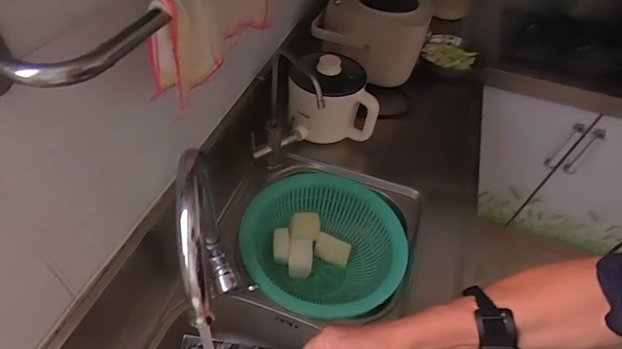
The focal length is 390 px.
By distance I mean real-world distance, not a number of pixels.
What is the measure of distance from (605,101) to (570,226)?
1.553 ft

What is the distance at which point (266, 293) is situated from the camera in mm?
640

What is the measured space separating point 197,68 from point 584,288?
45.1 centimetres

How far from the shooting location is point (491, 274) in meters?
1.57

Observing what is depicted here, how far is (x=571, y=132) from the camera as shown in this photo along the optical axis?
4.007ft

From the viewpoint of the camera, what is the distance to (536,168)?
1330mm

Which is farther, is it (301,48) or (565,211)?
(565,211)

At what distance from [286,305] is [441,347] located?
11.20 inches

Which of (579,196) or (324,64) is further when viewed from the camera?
(579,196)

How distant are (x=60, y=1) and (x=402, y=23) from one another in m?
0.81

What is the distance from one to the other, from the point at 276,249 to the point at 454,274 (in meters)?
1.07

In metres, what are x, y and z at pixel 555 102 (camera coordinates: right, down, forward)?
(0.706, -0.209, 1.173)

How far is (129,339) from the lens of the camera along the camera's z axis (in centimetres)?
62.9

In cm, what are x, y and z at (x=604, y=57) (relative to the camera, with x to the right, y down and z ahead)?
(88.7, -35.3, 124.1)

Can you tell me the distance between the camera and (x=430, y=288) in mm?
1597

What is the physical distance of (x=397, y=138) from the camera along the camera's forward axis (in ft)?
4.04

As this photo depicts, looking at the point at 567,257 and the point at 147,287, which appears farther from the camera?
the point at 567,257

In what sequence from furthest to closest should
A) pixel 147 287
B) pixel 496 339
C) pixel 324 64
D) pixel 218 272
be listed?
pixel 324 64, pixel 147 287, pixel 218 272, pixel 496 339

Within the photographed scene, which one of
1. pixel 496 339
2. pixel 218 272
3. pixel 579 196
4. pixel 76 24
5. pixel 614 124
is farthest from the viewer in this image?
pixel 579 196

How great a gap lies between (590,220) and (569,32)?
635 millimetres

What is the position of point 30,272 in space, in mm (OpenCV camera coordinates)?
(-342, 119, 445)

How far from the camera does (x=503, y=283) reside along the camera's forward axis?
430mm

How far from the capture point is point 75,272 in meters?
0.48
